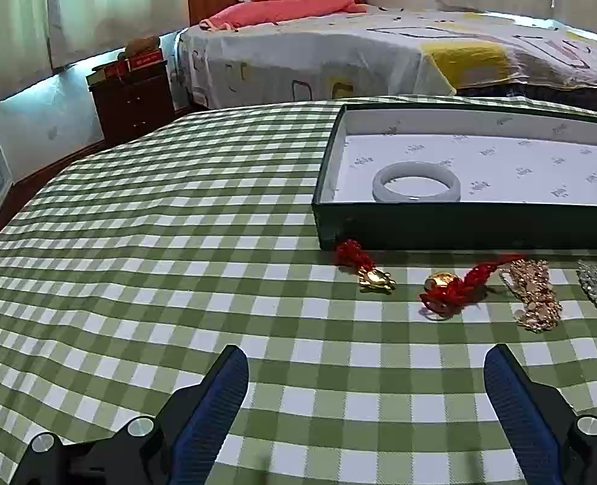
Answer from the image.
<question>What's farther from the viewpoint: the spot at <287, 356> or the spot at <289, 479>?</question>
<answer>spot at <287, 356></answer>
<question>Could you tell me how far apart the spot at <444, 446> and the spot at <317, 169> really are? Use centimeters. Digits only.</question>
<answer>25.5</answer>
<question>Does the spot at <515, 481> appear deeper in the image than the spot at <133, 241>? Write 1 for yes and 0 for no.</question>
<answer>0</answer>
